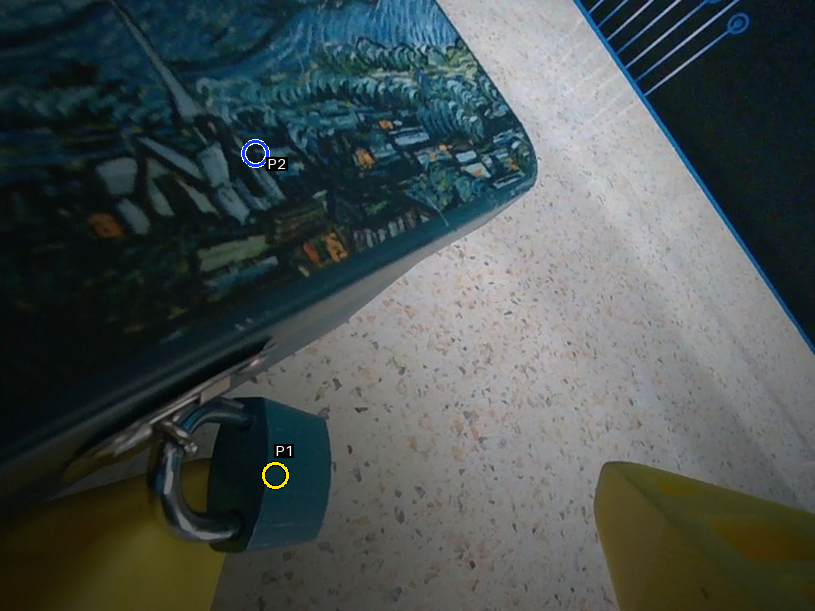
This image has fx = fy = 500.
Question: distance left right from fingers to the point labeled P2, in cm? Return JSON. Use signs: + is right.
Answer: {"right_cm": -1.9}

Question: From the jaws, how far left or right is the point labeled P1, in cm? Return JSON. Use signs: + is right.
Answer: {"right_cm": -2.2}

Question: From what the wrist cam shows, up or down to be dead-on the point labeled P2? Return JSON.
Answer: {"value": "up"}

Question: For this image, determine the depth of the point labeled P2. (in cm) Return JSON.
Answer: {"value_cm": 5.8}

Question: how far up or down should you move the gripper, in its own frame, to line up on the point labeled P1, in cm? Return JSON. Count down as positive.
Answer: {"down_cm": -1.3}

